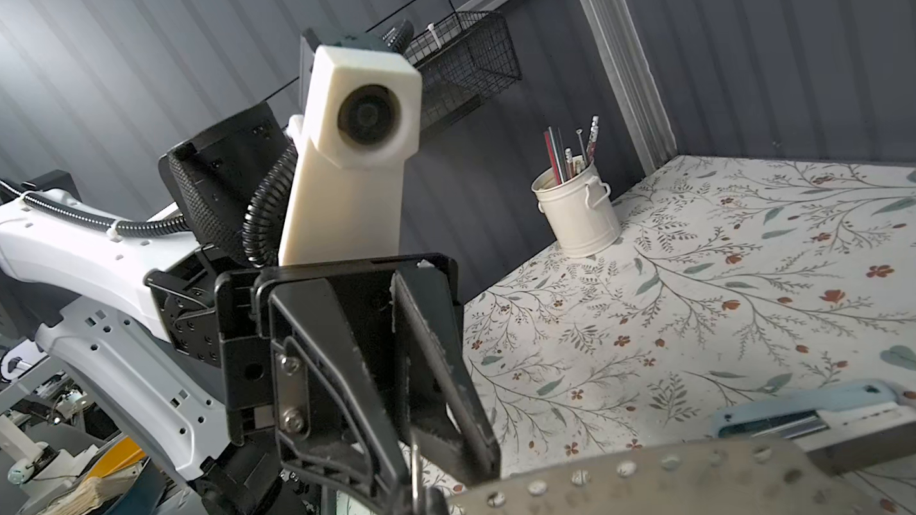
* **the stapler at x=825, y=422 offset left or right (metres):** right 0.262
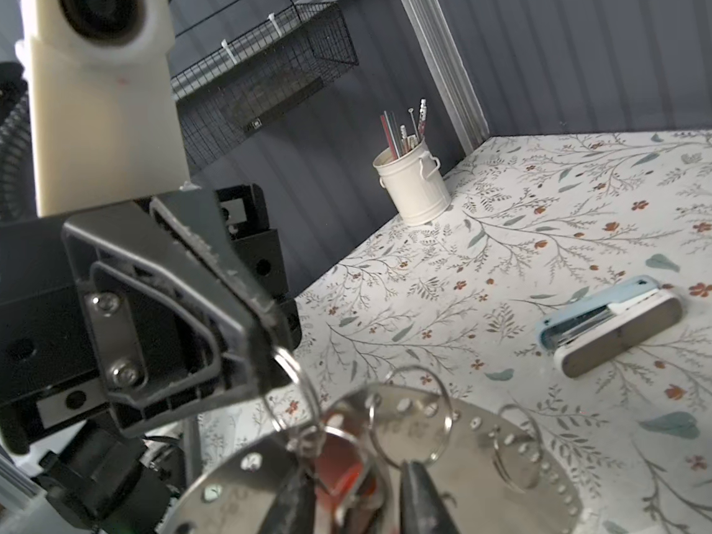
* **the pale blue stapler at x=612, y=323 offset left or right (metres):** right 0.206
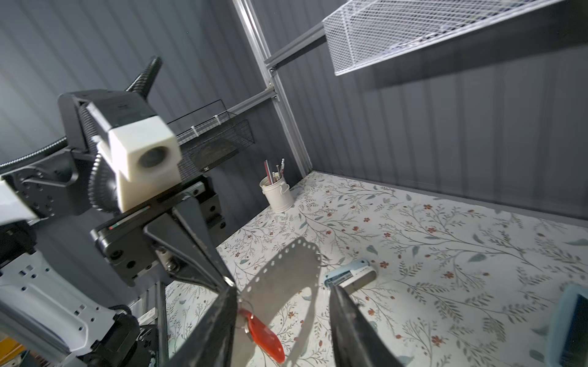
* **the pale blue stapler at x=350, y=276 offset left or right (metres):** right 0.139
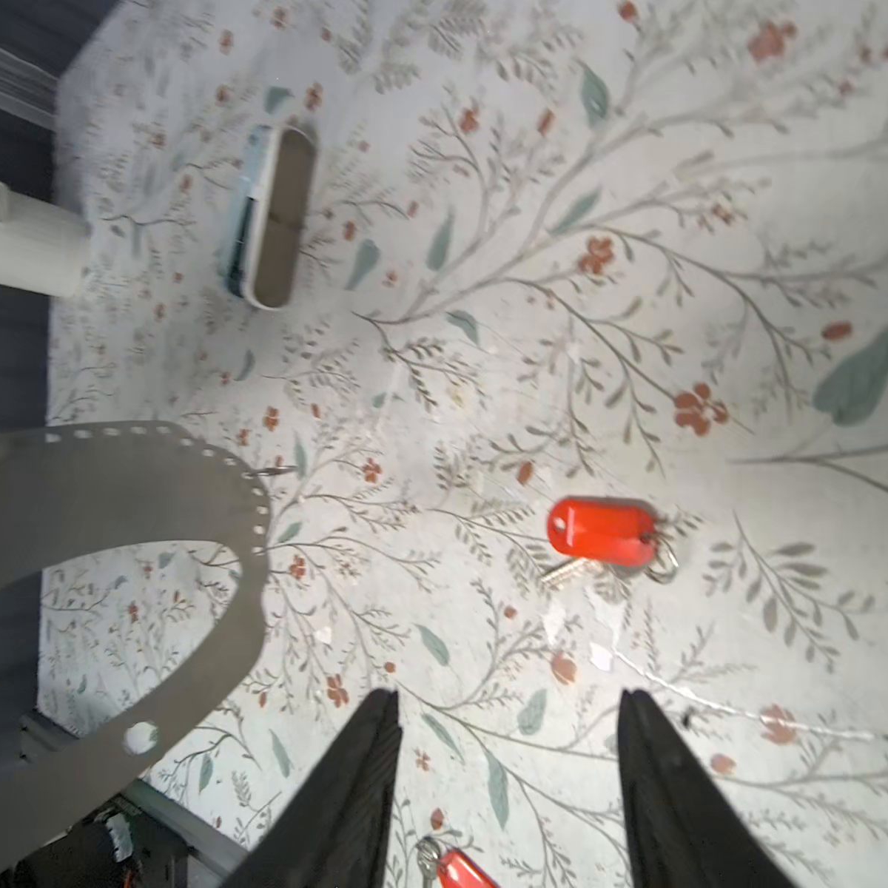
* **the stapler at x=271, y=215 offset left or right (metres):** left 0.143
